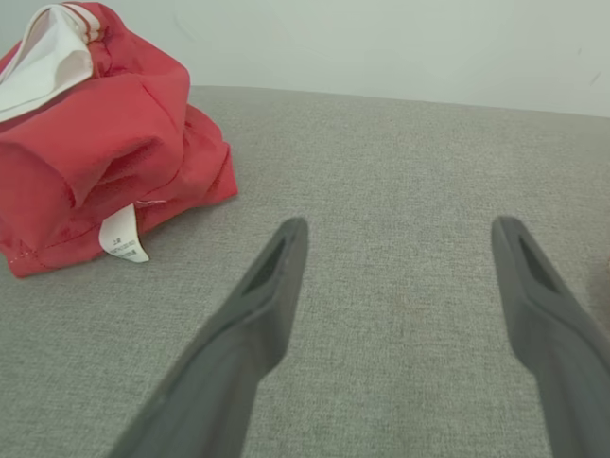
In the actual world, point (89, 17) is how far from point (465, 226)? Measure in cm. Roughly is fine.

26 centimeters.

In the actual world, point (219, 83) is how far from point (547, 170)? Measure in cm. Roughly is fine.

53 centimeters.

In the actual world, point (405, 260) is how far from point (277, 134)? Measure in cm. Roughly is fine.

19 centimeters.

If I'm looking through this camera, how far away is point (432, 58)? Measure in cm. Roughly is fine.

63 centimeters.

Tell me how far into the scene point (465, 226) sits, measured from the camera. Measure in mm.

277 millimeters.

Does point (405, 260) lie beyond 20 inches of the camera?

Nope.

